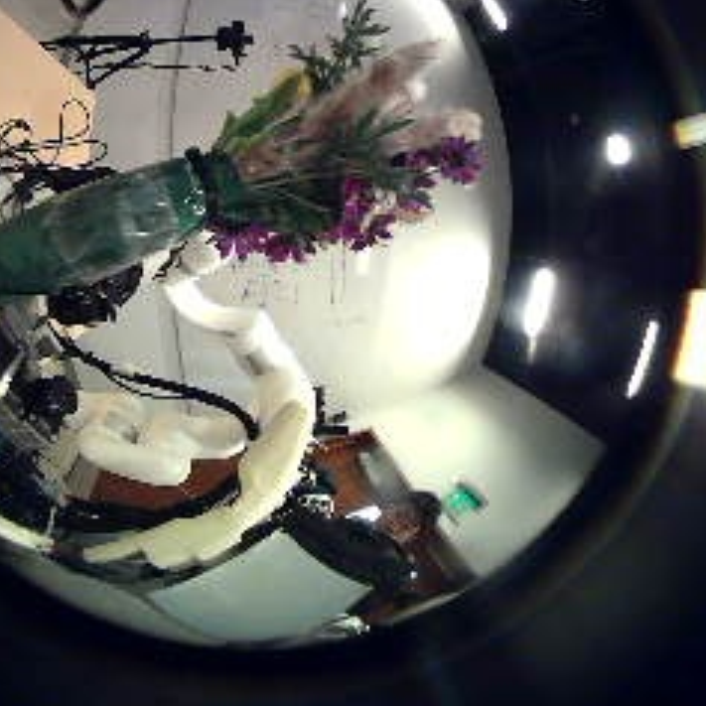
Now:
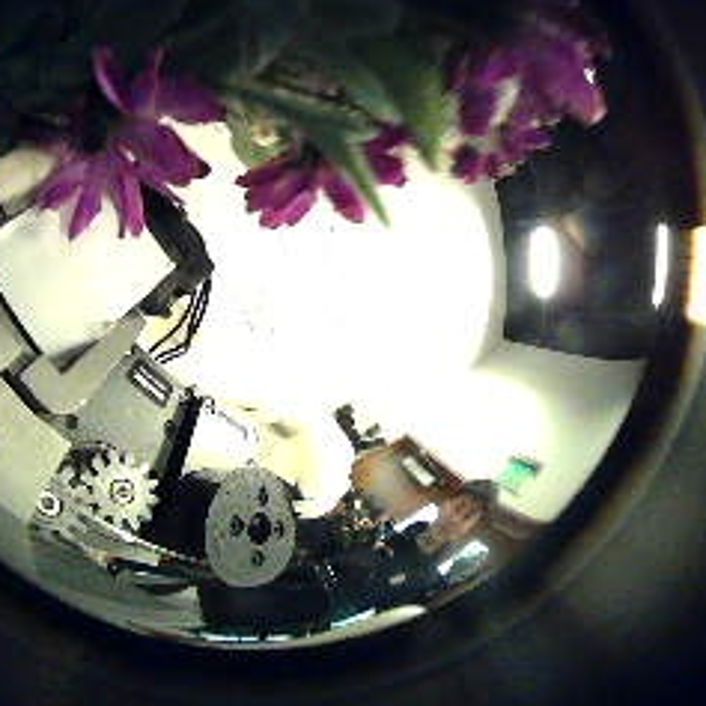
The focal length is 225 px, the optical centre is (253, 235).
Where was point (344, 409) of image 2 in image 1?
[318, 389]
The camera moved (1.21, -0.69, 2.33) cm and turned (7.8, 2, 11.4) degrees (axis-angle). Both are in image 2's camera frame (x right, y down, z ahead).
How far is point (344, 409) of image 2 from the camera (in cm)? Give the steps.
Same point in image 1: (318, 389)
Lens distortion: too large to triangulate
Depth ≈ 98.5 cm
